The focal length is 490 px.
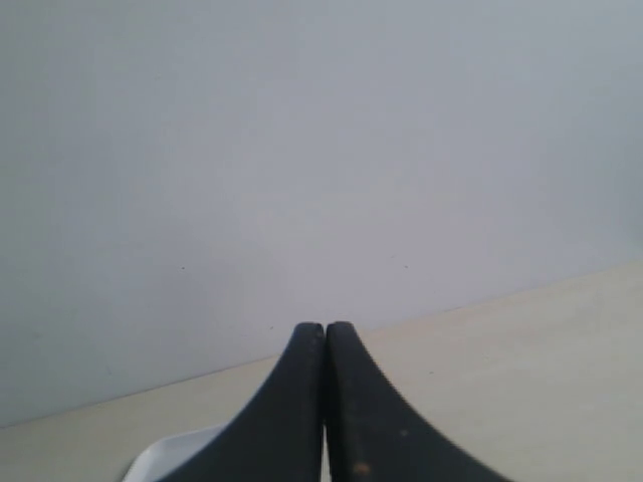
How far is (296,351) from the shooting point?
9.9 cm

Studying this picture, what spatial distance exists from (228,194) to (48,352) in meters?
0.352

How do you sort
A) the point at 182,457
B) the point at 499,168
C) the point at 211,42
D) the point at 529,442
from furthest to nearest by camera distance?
the point at 499,168
the point at 211,42
the point at 182,457
the point at 529,442

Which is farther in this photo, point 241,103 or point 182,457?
point 241,103

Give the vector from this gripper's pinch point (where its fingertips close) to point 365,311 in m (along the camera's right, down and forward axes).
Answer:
(0.062, 0.094, 0.582)

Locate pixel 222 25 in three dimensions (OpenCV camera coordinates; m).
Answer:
(-0.116, -0.232, 0.590)

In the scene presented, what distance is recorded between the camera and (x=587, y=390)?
1.562 feet

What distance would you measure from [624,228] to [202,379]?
0.620m

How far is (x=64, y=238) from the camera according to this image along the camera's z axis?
66.3 centimetres

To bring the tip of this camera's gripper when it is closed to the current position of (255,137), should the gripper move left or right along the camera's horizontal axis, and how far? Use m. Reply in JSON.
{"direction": "left", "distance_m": 0.083}

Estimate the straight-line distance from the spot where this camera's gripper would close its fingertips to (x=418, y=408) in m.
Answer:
0.439

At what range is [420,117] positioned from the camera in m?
0.627

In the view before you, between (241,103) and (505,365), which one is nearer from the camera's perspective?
(505,365)

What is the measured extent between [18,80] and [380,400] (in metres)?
0.673

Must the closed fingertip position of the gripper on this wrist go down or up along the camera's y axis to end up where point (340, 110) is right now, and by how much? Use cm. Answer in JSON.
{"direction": "up", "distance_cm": 17.3}

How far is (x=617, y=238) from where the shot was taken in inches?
26.69

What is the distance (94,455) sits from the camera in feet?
1.954

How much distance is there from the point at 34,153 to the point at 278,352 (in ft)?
1.369

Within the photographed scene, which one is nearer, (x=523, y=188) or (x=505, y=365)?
(x=505, y=365)

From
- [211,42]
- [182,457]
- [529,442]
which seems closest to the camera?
[529,442]

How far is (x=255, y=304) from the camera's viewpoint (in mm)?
696

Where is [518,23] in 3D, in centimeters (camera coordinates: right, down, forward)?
(23.7, -23.6, 59.7)

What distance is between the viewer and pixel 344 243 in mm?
673

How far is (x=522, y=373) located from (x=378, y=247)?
23.6 centimetres

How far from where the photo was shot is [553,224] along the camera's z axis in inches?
26.41

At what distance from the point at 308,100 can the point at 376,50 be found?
10.1 centimetres

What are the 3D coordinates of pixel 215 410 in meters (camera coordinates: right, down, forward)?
(-0.131, 0.236, 0.623)
